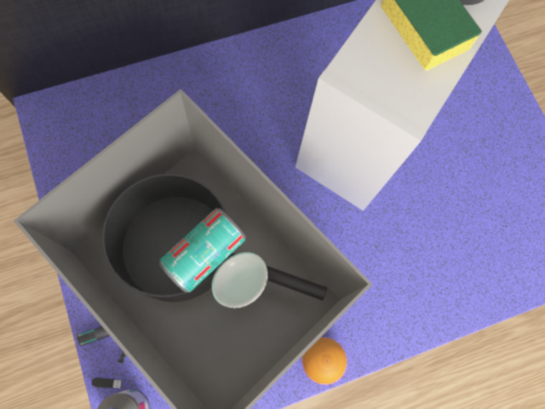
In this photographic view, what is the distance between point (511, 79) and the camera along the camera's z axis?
1046 mm

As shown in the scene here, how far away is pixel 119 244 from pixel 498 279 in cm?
68.5

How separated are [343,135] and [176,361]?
1.538ft

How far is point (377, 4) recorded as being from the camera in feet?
2.262

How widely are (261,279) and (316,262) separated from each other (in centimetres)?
12.5

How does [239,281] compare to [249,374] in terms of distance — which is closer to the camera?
[239,281]

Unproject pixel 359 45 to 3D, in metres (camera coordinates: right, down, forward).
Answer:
(0.115, -0.210, 0.670)

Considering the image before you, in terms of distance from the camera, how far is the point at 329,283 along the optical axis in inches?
34.49

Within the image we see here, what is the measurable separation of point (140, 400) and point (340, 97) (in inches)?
21.61

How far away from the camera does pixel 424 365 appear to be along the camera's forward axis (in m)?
1.553

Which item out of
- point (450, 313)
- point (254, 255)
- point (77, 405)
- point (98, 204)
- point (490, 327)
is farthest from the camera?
point (490, 327)

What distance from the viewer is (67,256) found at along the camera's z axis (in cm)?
82.2

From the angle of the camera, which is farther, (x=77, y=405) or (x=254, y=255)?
(x=77, y=405)

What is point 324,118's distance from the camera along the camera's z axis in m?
0.735

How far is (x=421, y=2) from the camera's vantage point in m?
0.646

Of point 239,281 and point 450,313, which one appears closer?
point 239,281

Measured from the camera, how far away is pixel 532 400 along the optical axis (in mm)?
1539

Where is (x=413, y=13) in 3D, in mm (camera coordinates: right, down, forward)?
(178, -242, 641)

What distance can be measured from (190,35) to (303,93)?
0.249 meters

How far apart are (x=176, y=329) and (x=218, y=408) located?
148 mm

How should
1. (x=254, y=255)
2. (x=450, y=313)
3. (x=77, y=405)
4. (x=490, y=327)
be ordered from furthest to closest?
(x=490, y=327)
(x=77, y=405)
(x=450, y=313)
(x=254, y=255)

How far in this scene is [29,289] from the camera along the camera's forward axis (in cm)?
155.9

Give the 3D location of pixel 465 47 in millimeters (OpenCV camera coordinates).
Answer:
(250, -204, 657)
